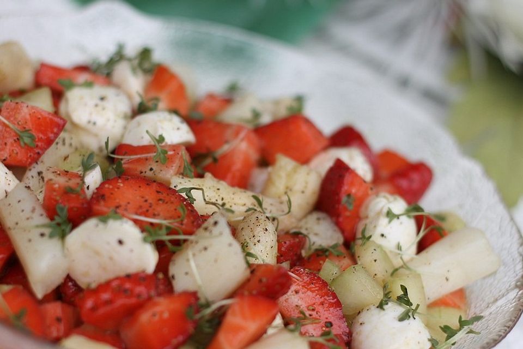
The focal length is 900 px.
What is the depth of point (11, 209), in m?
0.248
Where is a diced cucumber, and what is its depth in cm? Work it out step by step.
Location: (357, 289)
Endpoints: (334, 278), (379, 301)
Span in the image = √((379 - 334)² + (301 - 278)²) = 51 px
Actual span ≈ 1.5 cm
Distance from the camera = focal length × actual span / span in the image = 900 × 1.5 / 51 = 26.5 cm
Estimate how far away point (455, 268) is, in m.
0.286
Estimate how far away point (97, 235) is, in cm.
23.5
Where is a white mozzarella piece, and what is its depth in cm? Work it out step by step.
Location: (107, 251)
Endpoints: (66, 253), (155, 249)
Span in the image = √((155 - 66)² + (253 - 249)²) = 89 px
Actual span ≈ 2.3 cm
Distance from the camera = focal length × actual span / span in the image = 900 × 2.3 / 89 = 23.3 cm
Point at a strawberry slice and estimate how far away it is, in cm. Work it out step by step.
Location: (143, 202)
Endpoints: (95, 191), (199, 215)
Span in the image = √((199 - 95)² + (215 - 191)²) = 107 px
Actual span ≈ 2.9 cm
Distance from the camera = focal length × actual span / span in the image = 900 × 2.9 / 107 = 24.4 cm
